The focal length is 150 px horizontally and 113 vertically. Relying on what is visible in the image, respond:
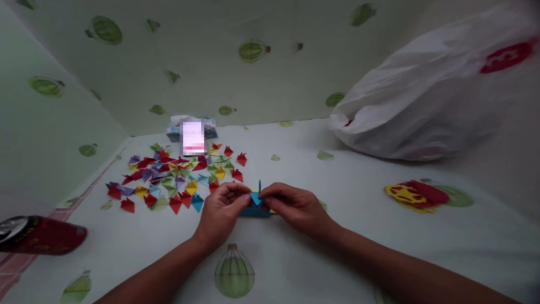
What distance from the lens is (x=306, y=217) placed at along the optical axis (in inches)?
8.61

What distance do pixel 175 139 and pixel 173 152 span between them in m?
0.08

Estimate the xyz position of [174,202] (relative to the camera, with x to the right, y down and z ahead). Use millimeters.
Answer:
(-217, 154, 297)

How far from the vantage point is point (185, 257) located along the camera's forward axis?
16.7cm

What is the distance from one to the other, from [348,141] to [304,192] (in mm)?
327

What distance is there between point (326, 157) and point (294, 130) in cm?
18.7

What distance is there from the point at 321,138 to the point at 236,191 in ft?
1.36

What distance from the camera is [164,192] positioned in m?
0.32

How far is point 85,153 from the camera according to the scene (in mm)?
341

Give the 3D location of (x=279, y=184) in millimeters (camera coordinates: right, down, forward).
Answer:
(12, 66, 238)

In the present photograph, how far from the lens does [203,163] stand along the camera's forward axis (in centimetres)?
40.4

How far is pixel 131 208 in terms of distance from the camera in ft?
0.89

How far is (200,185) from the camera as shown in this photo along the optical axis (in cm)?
34.9

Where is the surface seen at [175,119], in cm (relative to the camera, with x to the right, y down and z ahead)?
(-32.8, -15.4, 48.3)

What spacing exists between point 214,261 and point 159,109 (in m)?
0.60

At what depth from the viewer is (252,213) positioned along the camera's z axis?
0.29 meters

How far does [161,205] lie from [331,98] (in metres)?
0.68

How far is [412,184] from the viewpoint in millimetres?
411
